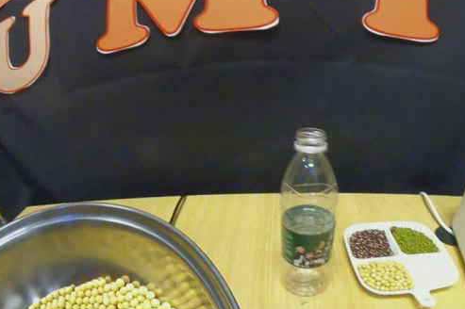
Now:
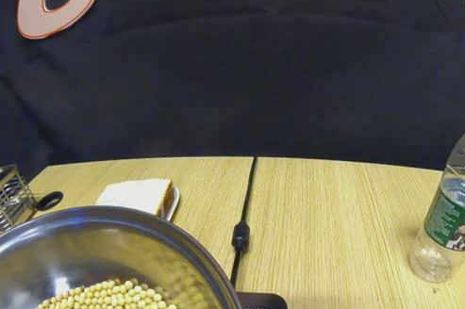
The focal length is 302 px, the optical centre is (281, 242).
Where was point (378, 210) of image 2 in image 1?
[271, 235]
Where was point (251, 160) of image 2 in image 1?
[178, 199]
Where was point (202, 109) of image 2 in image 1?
[141, 155]
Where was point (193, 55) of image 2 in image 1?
[128, 110]
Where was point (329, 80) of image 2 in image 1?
[239, 122]
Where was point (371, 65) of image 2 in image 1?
[274, 103]
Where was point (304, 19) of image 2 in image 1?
[210, 70]
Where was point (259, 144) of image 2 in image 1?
[190, 182]
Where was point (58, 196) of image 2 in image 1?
hidden
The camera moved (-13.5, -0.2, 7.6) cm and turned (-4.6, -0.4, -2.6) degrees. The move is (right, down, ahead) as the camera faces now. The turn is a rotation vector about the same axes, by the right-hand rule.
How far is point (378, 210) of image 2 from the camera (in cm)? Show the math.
Same point in image 1: (271, 235)
Lens distortion: too large to triangulate
Depth: about 37.7 cm
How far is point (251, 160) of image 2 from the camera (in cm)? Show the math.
Same point in image 1: (178, 199)
Lens distortion: too large to triangulate
Depth: about 46.6 cm
